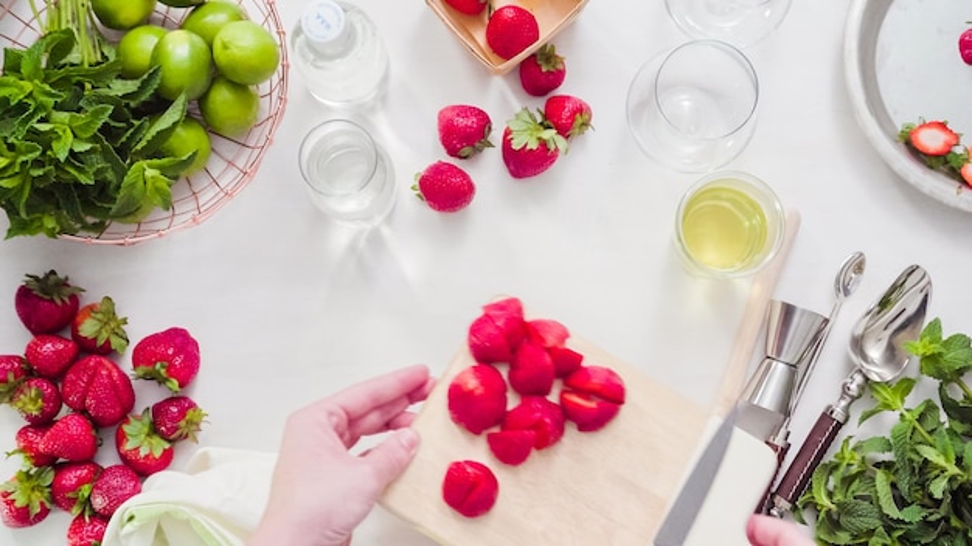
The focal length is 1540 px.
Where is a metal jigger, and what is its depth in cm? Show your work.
Pixel: (778, 368)
Edge pixels: (753, 435), (801, 307)
Size in the image = sqrt((801 - 753)**2 + (435 - 307)**2) = 137 px
Physical size ~ 8.1 cm
Depth = focal length * physical size / size in the image = 1540 * 8.1 / 137 = 91.1 cm
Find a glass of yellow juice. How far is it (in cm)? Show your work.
Pixel: (729, 225)
Edge pixels: (682, 256), (775, 194)
Size in the image = sqrt((775 - 682)**2 + (256 - 194)**2) = 112 px
Physical size ~ 6.7 cm
Depth = focal length * physical size / size in the image = 1540 * 6.7 / 112 = 92.1 cm
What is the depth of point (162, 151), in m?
0.895
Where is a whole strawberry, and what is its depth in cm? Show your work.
Pixel: (98, 390)
Edge pixels: (69, 368), (128, 411)
Size in the image = sqrt((128 - 69)**2 + (411 - 368)**2) = 73 px
Physical size ~ 4.4 cm
Depth = focal length * physical size / size in the image = 1540 * 4.4 / 73 = 92.8 cm
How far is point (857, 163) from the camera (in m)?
0.954
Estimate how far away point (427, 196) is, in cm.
93.6
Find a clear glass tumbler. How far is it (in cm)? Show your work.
Pixel: (694, 106)
Edge pixels: (643, 151), (746, 58)
Size in the image = sqrt((746 - 643)**2 + (151 - 58)**2) = 139 px
Physical size ~ 8.6 cm
Depth = focal length * physical size / size in the image = 1540 * 8.6 / 139 = 95.3 cm
